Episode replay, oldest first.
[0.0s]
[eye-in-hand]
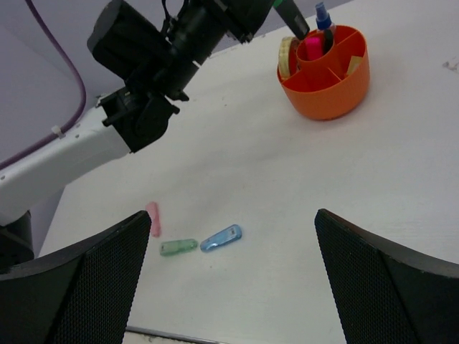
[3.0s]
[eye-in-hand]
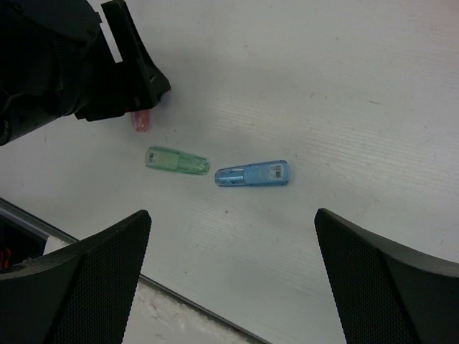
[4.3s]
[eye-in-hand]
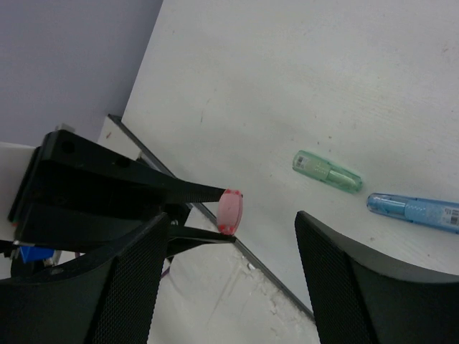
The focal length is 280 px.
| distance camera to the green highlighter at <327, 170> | 320 millimeters |
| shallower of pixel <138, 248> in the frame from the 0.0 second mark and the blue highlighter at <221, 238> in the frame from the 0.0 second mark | pixel <138, 248> in the frame from the 0.0 second mark |
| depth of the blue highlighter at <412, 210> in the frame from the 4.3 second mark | 263 millimeters |
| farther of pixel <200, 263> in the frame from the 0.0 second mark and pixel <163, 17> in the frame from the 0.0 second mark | pixel <163, 17> in the frame from the 0.0 second mark |
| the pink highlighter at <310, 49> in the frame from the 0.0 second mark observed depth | 449 millimeters |
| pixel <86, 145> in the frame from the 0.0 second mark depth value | 334 millimeters |
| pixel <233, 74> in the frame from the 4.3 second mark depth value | 442 millimeters |
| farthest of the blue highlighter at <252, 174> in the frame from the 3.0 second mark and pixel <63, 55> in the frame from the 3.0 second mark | the blue highlighter at <252, 174> in the frame from the 3.0 second mark |
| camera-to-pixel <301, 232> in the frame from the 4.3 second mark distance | 141 millimeters |
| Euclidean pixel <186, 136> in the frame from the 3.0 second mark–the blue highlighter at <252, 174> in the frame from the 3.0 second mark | 104 millimeters |
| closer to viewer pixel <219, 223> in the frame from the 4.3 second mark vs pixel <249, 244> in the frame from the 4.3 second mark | pixel <219, 223> in the frame from the 4.3 second mark |
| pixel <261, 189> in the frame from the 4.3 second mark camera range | 392 millimeters |
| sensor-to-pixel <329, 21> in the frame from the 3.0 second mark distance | 304 millimeters |
